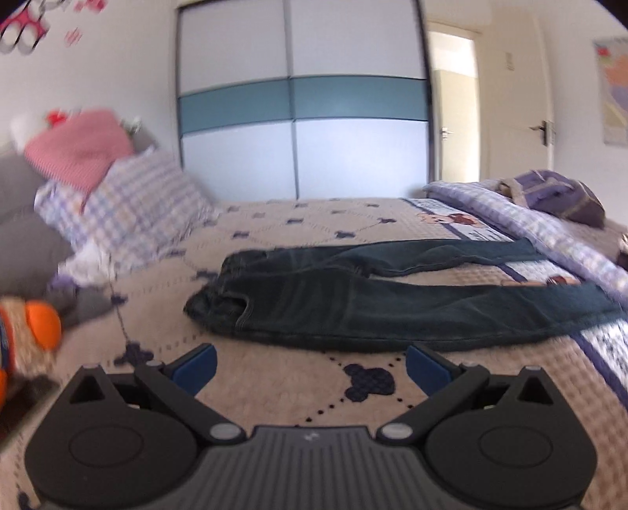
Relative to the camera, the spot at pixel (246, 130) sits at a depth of 1.70 m.
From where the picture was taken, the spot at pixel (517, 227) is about 0.72 m away.
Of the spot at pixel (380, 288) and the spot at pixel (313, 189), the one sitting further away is the spot at pixel (313, 189).
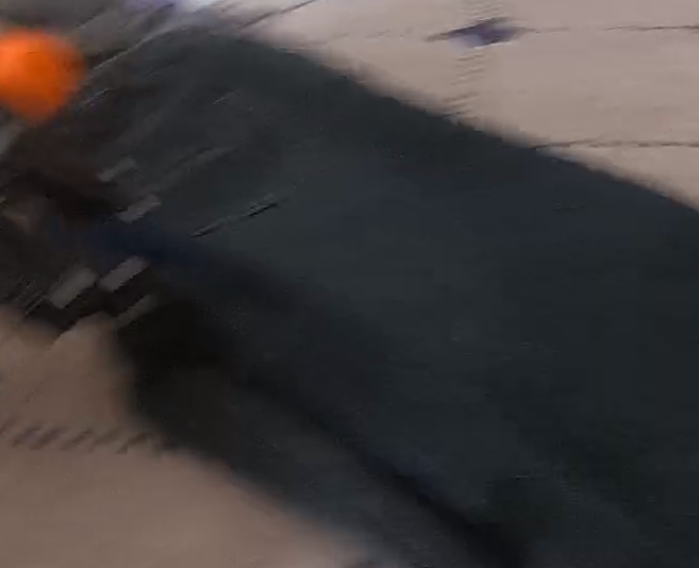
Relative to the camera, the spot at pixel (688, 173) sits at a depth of 0.35 m.
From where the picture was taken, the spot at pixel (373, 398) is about 0.25 m away.
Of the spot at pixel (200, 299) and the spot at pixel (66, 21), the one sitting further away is the spot at pixel (66, 21).
